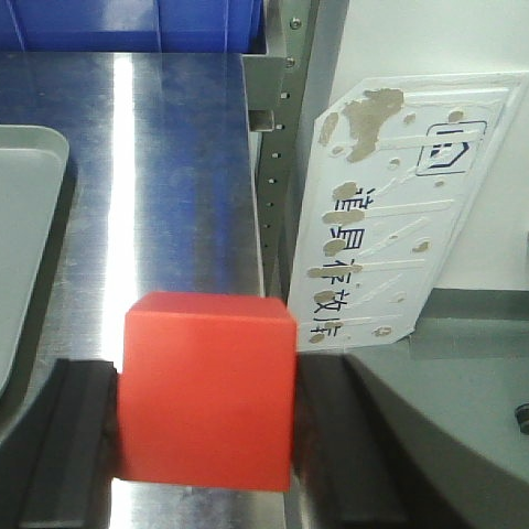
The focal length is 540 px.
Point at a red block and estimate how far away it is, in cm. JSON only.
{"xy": [207, 380], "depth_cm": 10.4}
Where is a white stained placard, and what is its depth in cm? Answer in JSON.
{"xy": [406, 146], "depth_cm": 85.3}
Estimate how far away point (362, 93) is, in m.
0.782
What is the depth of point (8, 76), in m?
0.504
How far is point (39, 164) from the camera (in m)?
0.410
